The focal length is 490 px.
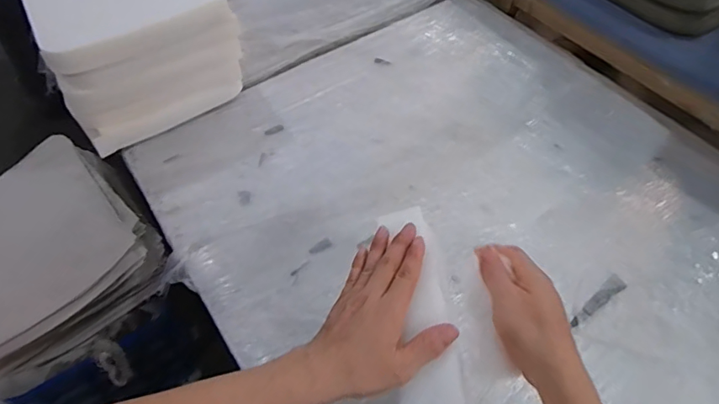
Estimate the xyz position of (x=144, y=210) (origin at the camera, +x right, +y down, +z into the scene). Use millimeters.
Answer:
(-515, 21, 1132)

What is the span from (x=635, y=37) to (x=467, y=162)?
25.35 inches

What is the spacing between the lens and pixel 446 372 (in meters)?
0.463

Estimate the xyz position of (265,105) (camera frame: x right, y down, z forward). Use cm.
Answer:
(-25.6, -25.9, 130.0)

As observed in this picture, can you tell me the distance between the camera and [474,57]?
4.630 ft

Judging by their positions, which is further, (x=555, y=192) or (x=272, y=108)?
(x=272, y=108)

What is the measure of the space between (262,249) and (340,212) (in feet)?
0.624

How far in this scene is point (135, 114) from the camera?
3.813 feet

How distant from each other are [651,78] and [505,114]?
41.7 cm

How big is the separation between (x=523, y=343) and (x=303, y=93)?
39.11 inches

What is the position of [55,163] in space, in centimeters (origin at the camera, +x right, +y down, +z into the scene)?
(-79.4, -10.0, 121.3)

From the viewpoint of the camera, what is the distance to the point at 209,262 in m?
1.032

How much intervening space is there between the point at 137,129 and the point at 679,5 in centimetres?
138.8

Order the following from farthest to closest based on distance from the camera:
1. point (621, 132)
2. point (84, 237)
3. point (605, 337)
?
point (621, 132) → point (84, 237) → point (605, 337)

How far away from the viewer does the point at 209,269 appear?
1022 millimetres

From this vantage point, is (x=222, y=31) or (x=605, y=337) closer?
(x=605, y=337)

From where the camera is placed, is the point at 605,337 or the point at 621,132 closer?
the point at 605,337

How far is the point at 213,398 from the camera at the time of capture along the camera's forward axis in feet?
1.441

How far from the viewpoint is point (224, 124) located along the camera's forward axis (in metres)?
1.245

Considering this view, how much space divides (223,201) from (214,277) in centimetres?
19.3

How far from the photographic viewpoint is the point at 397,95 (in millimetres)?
1321

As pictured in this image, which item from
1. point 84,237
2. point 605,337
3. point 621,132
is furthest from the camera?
point 621,132

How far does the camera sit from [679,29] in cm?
132.9
